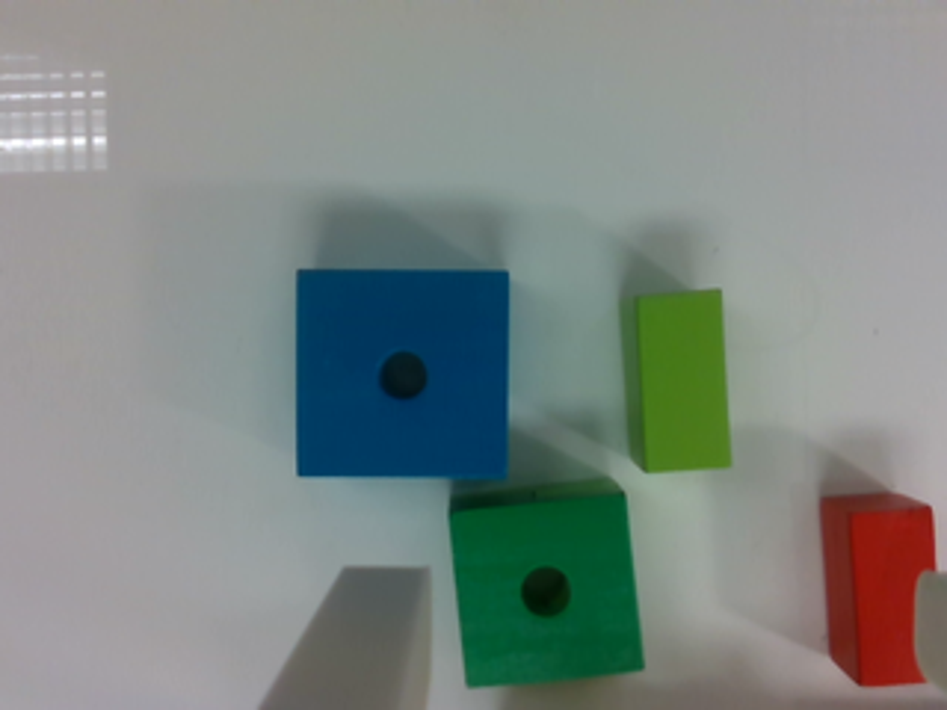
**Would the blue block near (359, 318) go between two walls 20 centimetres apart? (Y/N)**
Y.

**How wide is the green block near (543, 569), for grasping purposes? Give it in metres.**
0.058

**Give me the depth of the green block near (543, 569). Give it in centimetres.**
33.0

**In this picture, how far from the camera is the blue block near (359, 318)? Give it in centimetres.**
29.8

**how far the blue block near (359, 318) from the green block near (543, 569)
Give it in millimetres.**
114

